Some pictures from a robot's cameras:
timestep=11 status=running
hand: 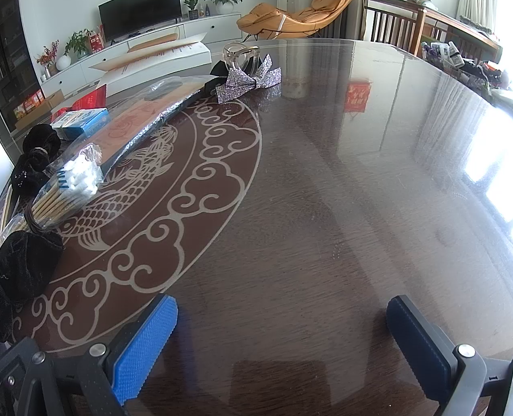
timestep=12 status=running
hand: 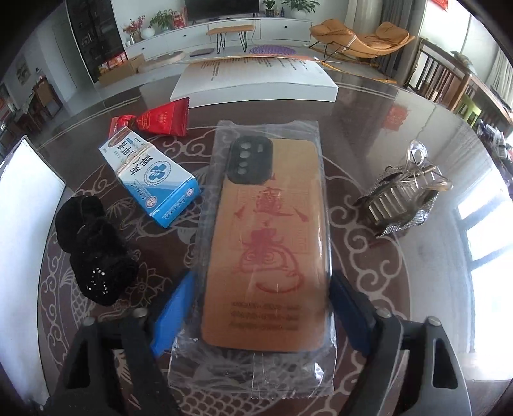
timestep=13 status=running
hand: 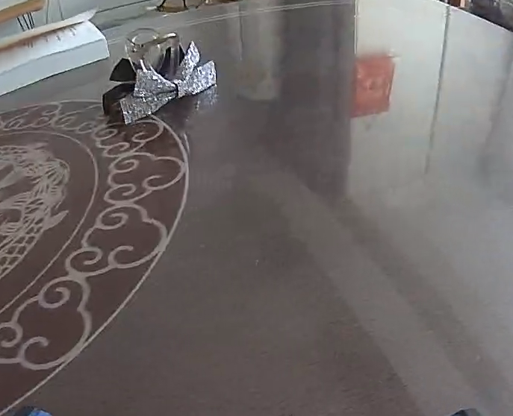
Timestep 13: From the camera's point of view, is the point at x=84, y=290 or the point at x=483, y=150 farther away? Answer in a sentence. Depth comparison of the point at x=483, y=150 and the point at x=84, y=290: the farther is the point at x=483, y=150.
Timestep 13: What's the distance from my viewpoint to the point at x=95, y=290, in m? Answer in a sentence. The depth of the point at x=95, y=290 is 0.194 metres.
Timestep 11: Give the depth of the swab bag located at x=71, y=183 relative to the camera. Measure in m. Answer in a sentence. The distance from the camera to the swab bag located at x=71, y=183 is 0.138 metres.
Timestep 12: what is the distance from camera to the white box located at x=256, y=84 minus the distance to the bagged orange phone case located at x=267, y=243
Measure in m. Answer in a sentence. Measured from the camera, the white box located at x=256, y=84 sits behind the bagged orange phone case located at x=267, y=243 by 0.070 metres.
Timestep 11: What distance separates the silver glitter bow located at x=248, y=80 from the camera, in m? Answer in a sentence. The camera sees the silver glitter bow located at x=248, y=80 at a depth of 0.235 metres.
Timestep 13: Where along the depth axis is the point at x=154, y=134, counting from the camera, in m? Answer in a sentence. The point at x=154, y=134 lies at roughly 0.304 metres from the camera.
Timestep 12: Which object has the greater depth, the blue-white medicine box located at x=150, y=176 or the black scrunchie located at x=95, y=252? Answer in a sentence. Of the two, the blue-white medicine box located at x=150, y=176 and the black scrunchie located at x=95, y=252, the farther is the blue-white medicine box.
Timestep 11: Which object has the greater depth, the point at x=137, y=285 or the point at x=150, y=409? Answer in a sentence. Between the point at x=137, y=285 and the point at x=150, y=409, the greater distance from the camera belongs to the point at x=137, y=285.
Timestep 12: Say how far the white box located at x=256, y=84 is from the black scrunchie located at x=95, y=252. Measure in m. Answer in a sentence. Going straight from the white box located at x=256, y=84 to the black scrunchie located at x=95, y=252 covers 0.222 metres.
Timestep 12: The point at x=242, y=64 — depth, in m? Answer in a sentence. The camera sees the point at x=242, y=64 at a depth of 0.211 metres.
